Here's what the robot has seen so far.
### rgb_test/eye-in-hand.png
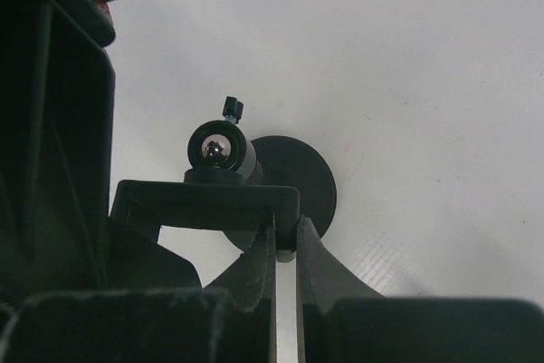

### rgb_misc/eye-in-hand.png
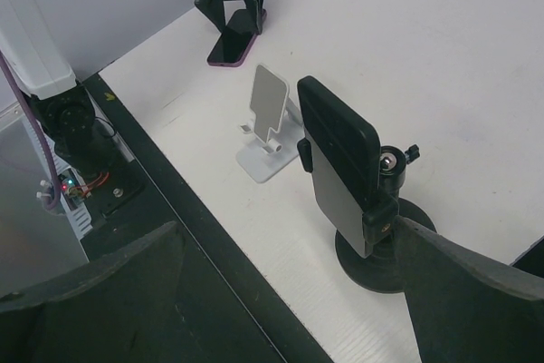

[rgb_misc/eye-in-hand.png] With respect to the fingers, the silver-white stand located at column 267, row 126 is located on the left.
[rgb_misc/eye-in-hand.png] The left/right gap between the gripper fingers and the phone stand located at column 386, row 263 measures 10.4 centimeters right.
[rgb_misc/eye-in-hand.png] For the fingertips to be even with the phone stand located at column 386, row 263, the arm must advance 9.2 centimeters.
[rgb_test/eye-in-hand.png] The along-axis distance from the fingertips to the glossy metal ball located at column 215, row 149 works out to 3.5 centimeters.
